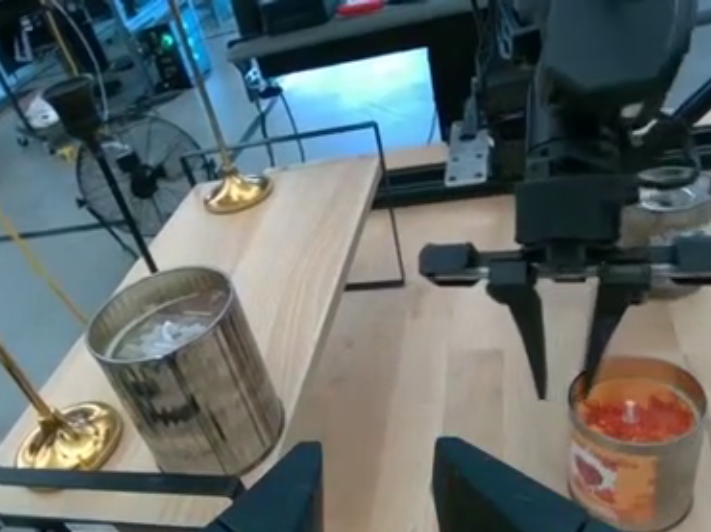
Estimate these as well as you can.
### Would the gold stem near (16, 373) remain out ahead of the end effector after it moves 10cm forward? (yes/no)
Yes

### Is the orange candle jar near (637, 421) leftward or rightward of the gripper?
right

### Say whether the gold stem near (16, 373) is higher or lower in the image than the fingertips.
Higher

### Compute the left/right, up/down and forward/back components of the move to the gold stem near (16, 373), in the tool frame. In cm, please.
18.7 left, 8.1 down and 24.2 forward

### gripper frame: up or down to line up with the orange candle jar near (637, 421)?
down

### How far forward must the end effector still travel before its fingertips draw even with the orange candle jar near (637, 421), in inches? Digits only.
9.4

